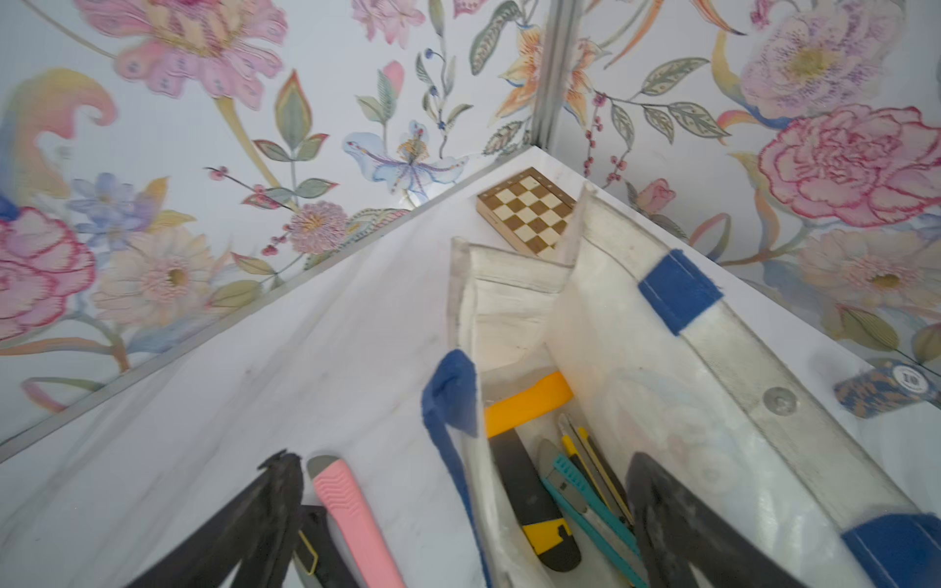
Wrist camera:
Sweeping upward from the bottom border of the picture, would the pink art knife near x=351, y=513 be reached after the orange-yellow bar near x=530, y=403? no
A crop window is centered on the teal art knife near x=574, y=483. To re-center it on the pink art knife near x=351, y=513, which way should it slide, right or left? left
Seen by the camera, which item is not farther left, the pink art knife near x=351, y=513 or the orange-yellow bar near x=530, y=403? the orange-yellow bar
